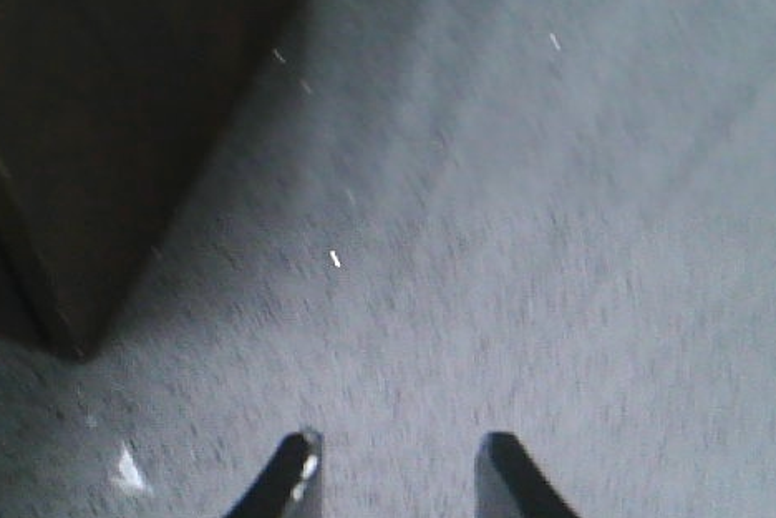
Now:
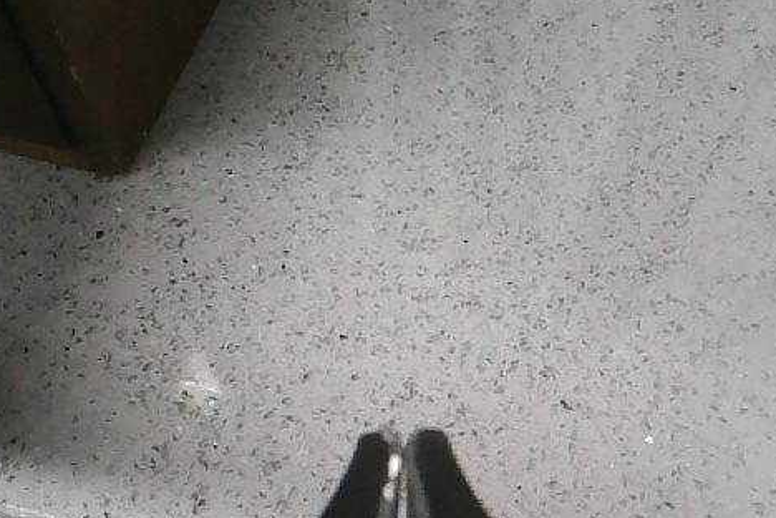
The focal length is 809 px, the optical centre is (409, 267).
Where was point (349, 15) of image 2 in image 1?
[297, 222]
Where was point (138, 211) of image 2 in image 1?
[96, 396]
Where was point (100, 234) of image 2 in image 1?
[61, 417]
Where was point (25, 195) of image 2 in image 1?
out of view
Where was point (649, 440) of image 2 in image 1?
out of view
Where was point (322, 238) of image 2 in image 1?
[254, 433]
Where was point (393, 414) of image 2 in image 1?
out of view
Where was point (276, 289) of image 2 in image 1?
[210, 479]
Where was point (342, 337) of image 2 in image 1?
out of view
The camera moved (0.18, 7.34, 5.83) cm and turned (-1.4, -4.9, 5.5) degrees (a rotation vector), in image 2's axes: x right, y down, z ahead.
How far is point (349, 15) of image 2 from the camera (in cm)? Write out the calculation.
In image 1: (297, 222)
Lens distortion: small
Without the rotation = (297, 222) rotated by (1.4, 4.9, -5.5) degrees = (362, 210)
Parallax in y = 210 - 15 = 195 px
Pixels from centre = 210 - 267 = -57 px
Depth = (focal length · move down - pixels from centre · move ahead) / parallax = (809 · 7.34 - (-57) · 5.83) / 195 = (5938.06 - (-332.31)) / 195 = 6270.37 / 195 = 32.2 cm
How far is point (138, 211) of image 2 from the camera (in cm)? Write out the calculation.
In image 1: (96, 396)
Lens distortion: small
Without the rotation = (96, 396) rotated by (1.4, 4.9, -5.5) degrees = (186, 398)
Parallax in y = 398 - 211 = 187 px
Pixels from centre = 398 - 267 = 131 px
Depth = (focal length · move down - pixels from centre · move ahead) / parallax = (809 · 7.34 - 131 · 5.83) / 187 = (5938.06 - 763.73) / 187 = 5174.33 / 187 = 27.7 cm
